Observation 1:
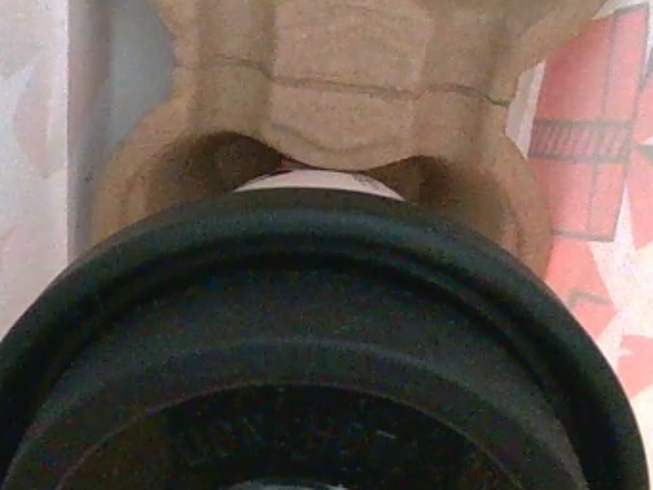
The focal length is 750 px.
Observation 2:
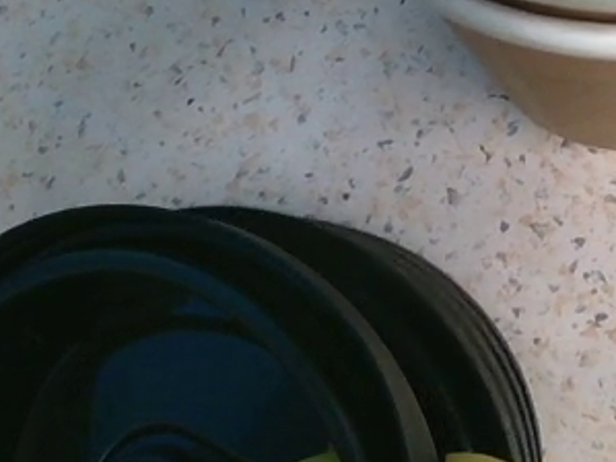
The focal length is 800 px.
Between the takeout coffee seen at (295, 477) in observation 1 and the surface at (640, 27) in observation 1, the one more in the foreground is the takeout coffee seen at (295, 477) in observation 1.
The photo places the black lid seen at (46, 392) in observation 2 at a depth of 12.1 centimetres.
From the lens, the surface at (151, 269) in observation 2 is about 9.5 centimetres away.
